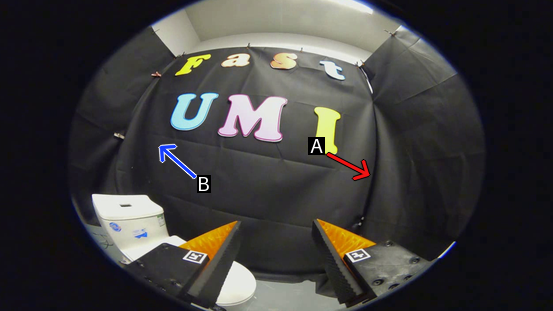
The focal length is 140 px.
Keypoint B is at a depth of 69.7cm.
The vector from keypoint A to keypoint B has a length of 126.7cm.
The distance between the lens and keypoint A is 72.0cm.
